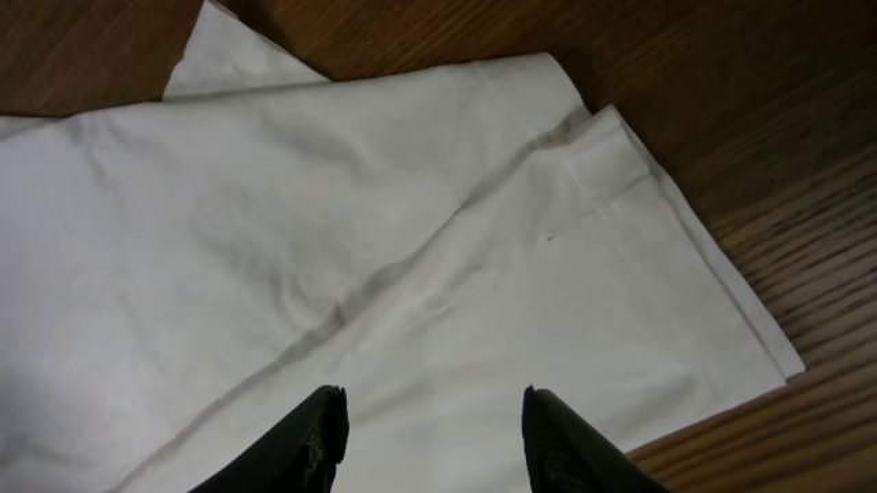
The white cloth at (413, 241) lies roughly 0.124 m from the fingertips.
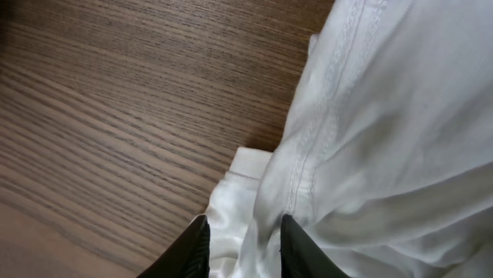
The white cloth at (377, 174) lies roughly 0.067 m from the fingertips.
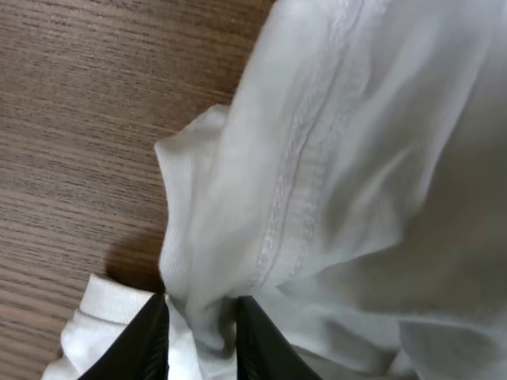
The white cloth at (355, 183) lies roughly 0.058 m from the fingertips.
